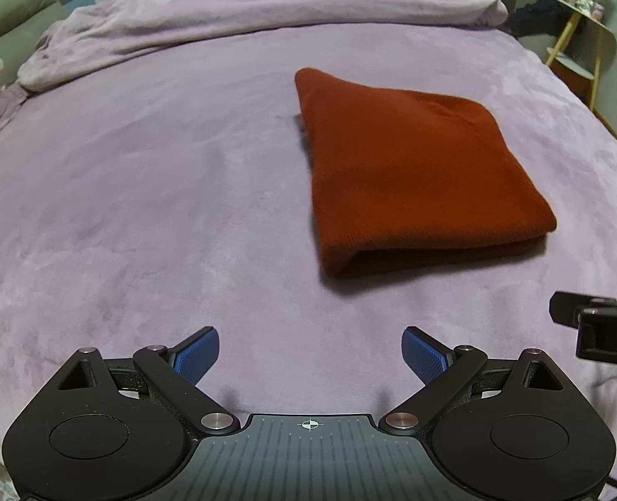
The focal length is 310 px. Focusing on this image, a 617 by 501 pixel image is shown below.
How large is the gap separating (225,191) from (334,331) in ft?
0.582

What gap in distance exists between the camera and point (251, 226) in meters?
0.278

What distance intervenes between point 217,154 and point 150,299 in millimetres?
184

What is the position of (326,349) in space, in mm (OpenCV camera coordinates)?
(12, 68, 211)

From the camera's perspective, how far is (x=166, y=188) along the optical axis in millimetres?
314

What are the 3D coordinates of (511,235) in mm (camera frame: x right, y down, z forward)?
(168, -13, 223)

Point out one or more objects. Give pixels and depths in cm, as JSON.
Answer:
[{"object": "purple bed cover", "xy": [140, 187], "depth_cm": 32.0}, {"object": "rust-red knit garment", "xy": [413, 166], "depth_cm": 24.0}]

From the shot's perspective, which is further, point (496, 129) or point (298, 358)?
point (496, 129)

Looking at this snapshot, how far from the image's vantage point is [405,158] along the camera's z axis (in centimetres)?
24.3

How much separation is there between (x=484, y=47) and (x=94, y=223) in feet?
2.780

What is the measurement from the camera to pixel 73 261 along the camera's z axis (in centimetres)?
26.6

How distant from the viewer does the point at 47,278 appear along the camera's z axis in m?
0.254

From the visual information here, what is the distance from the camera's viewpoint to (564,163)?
0.316 metres

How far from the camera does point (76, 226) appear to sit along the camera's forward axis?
0.962 ft

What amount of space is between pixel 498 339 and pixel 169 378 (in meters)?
0.224

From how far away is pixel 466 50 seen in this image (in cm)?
52.7

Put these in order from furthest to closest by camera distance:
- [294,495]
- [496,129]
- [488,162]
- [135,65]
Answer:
[135,65]
[496,129]
[488,162]
[294,495]

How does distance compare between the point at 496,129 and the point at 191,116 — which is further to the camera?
the point at 191,116
